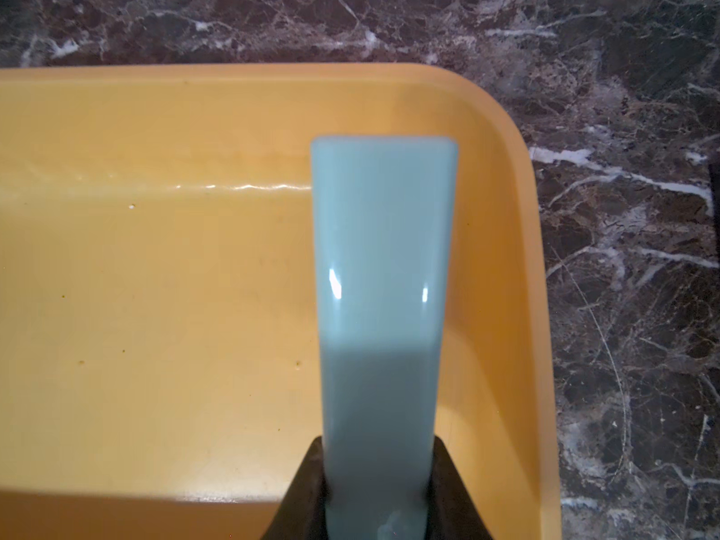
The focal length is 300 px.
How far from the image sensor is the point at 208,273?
0.190 meters

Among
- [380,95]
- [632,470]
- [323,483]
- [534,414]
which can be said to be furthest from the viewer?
[632,470]

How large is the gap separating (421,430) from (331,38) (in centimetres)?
23.5

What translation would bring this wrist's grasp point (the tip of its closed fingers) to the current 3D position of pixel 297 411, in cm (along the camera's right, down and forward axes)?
(-4.0, 2.4, 8.2)

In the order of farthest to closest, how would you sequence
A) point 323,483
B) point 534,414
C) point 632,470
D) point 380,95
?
point 632,470 > point 380,95 > point 534,414 > point 323,483

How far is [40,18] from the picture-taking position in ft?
0.747

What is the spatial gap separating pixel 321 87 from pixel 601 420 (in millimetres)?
224

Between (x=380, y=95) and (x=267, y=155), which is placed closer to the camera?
(x=380, y=95)

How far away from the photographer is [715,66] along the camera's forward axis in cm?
19.5

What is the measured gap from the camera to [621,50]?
20.0 cm

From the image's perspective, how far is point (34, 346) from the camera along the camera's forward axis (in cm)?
18.9

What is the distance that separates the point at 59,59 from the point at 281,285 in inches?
8.66

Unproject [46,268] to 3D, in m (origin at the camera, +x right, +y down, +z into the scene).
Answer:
(-0.193, 0.000, 0.195)

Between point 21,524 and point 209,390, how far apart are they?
12.3 centimetres

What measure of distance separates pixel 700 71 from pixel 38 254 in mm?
441

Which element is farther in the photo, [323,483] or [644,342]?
[644,342]

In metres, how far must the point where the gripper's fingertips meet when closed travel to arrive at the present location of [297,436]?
0.097

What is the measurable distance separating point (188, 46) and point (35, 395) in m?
0.228

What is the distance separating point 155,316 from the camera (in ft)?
0.617

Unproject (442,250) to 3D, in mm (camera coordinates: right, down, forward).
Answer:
(17, -4, 62)

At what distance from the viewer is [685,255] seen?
18.0 centimetres

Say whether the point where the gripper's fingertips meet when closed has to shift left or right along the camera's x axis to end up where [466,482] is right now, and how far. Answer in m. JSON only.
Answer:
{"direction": "right", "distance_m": 0.056}

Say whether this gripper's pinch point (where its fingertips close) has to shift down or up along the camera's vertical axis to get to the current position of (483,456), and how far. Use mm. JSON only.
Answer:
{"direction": "down", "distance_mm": 41}

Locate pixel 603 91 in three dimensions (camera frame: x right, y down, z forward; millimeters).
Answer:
(162, -111, 197)

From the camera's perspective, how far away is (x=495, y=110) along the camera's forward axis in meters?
0.123

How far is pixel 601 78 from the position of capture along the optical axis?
0.198 m

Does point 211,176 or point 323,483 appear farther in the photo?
point 211,176
